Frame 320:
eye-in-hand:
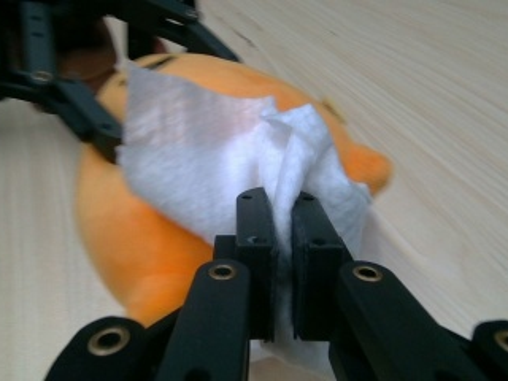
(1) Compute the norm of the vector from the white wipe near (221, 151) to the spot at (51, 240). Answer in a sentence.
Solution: I get 5.9 inches.
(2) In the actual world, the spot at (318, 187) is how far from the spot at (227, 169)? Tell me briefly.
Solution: ~1.2 inches
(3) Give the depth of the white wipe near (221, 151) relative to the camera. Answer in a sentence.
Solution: That's 4.7 inches.
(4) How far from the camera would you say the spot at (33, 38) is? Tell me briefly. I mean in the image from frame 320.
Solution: Roughly 5.8 inches.
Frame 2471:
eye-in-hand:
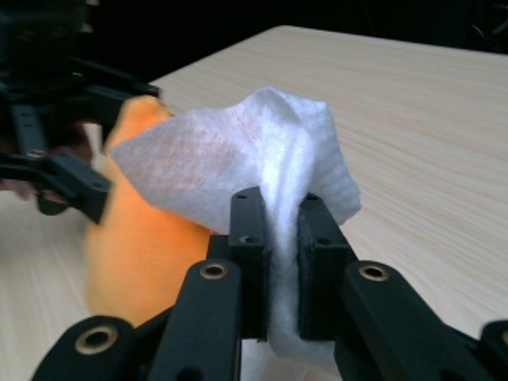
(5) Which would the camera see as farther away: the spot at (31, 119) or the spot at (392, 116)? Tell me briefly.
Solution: Probably the spot at (392, 116).
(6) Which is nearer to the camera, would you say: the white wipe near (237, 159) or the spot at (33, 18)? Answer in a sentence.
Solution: The white wipe near (237, 159) is nearer the lens.
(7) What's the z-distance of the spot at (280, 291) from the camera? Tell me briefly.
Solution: Estimated at 3.3 inches.
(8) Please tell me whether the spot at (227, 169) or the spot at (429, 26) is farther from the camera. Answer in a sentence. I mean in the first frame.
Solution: The spot at (429, 26) sits farther back.
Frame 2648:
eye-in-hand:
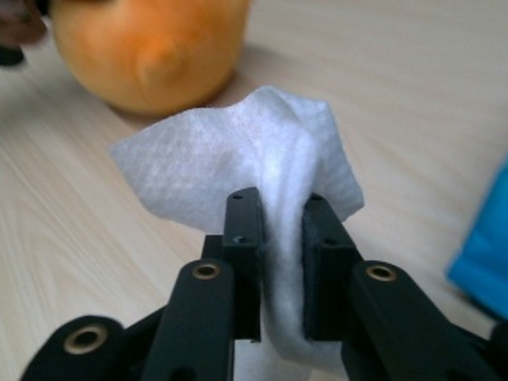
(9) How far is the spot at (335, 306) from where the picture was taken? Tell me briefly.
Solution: About 3.0 inches from the camera.
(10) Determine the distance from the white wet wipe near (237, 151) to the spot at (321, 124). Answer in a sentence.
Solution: They're about 1.1 inches apart.
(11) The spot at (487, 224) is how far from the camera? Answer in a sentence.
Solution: It's roughly 4.8 inches from the lens.
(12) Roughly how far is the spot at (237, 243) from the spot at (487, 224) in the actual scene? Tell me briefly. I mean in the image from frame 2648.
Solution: approx 3.9 inches
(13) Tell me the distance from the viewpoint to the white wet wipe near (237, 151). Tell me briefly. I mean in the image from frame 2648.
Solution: 4.2 inches.
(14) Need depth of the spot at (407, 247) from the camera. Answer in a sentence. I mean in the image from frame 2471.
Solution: It's 9.3 inches away.
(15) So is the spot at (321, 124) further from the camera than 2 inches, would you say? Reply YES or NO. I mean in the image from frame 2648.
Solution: YES
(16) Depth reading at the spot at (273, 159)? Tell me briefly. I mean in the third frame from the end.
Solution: About 4.4 inches.
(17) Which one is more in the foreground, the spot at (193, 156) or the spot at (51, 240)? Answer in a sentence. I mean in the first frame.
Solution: Pretty sure it's the spot at (193, 156).
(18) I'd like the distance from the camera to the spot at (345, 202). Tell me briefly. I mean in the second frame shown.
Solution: Roughly 4.9 inches from the viewpoint.
